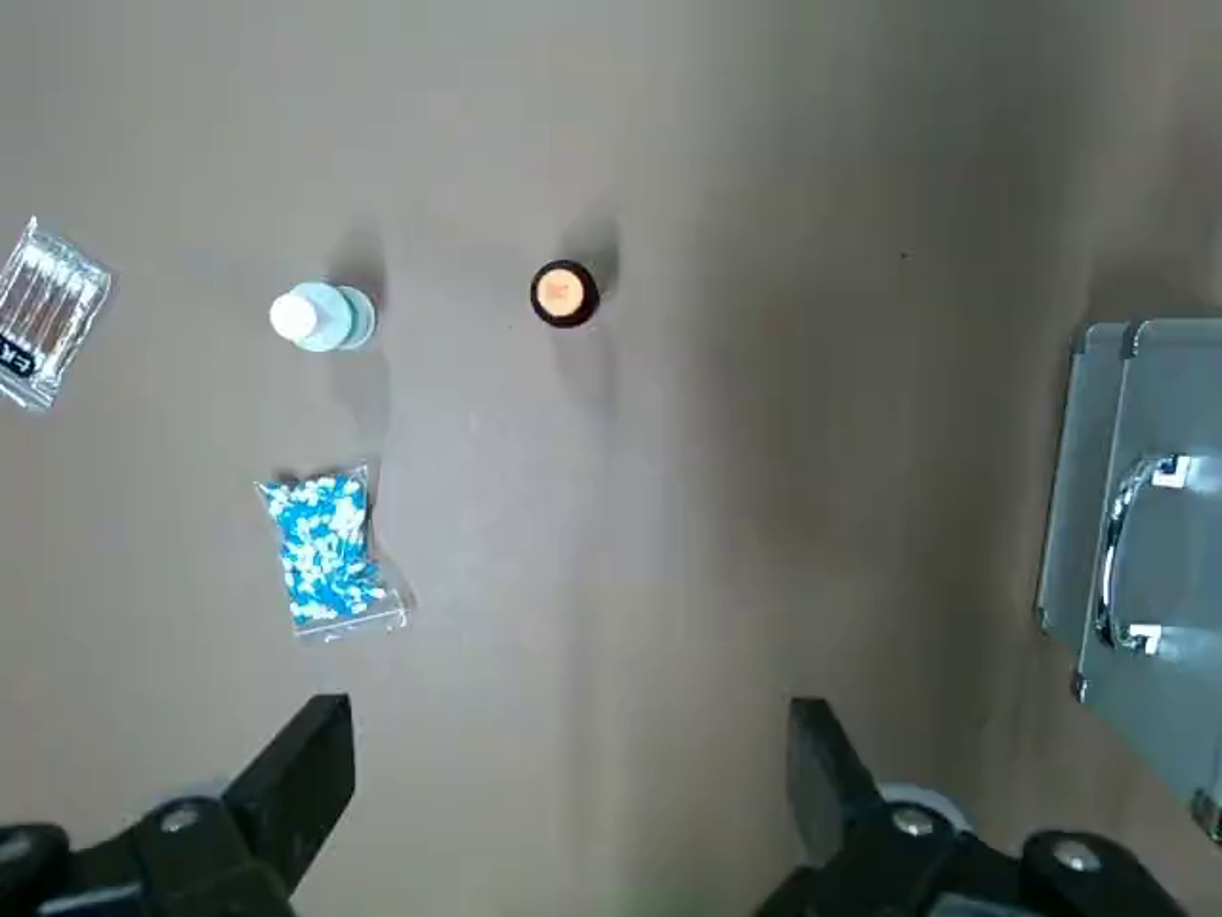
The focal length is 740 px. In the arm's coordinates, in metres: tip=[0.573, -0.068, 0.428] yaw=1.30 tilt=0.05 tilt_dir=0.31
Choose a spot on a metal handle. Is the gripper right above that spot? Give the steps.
Metal handle: pixel (1165, 469)
Where the gripper would land: (598, 443)
Gap right in the picture: about 0.297 m
Gap up in the picture: about 0.010 m, after correcting for the viewing angle (in raw pixels, the point is below the landing spot)
Picture right, in the arm's axes = (cos(yaw), sin(yaw)) = (cos(1.30), sin(1.30)) = (0.267, 0.964)
Picture up, in the arm's axes = (-sin(yaw), cos(yaw)) = (-0.964, 0.267)
Move = gap right * picture right + gap up * picture up = 0.297 * (0.267, 0.964) + 0.010 * (-0.964, 0.267) = (0.070, 0.289) m
New position = tip + move = (0.573, -0.068) + (0.070, 0.289) = (0.643, 0.221) m
Length of the move = sqrt(0.070^2 + 0.289^2) = 0.297 m
Lined up (within 0.02 m)? 0.297 >= 0.02, so no
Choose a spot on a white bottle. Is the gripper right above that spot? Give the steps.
White bottle: pixel (319, 316)
Where the gripper would land: (598, 443)
Gap right in the picture: about -0.176 m
Gap up in the picture: about 0.095 m
Picture right, in the arm's axes = (cos(yaw), sin(yaw)) = (cos(1.30), sin(1.30)) = (0.267, 0.964)
Picture up, in the arm's axes = (-sin(yaw), cos(yaw)) = (-0.964, 0.267)
Move = gap right * picture right + gap up * picture up = -0.176 * (0.267, 0.964) + 0.095 * (-0.964, 0.267) = (-0.139, -0.144) m
New position = tip + move = (0.573, -0.068) + (-0.139, -0.144) = (0.434, -0.212) m
Length of the move = sqrt((-0.139)^2 + (-0.144)^2) = 0.200 m
Lined up (within 0.02 m)? 0.200 >= 0.02, so no
